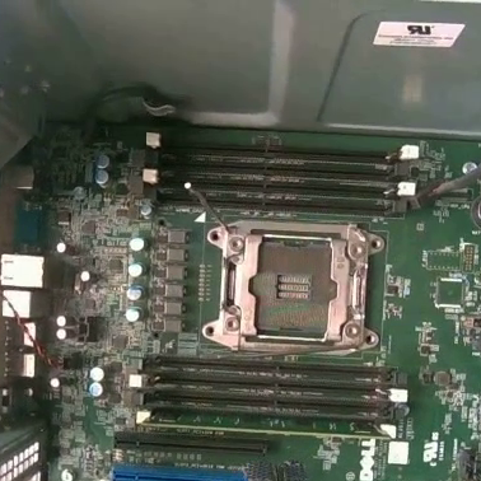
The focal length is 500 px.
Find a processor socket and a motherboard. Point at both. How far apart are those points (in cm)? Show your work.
Processor socket: pixel (294, 276), depth ≈ 29.4 cm
Motherboard: pixel (266, 304), depth ≈ 29.4 cm
Offset in the image plane ≈ 2.3 cm
Depth offset = 29.4 − 29.4 = 0.0 cm
Total distance = √(offset in the image plane² + depth offset²) = √(2.3² + 0.0²) = 2.3 cm
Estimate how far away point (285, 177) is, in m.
0.294
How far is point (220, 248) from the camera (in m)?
0.297
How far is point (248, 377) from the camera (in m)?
0.296
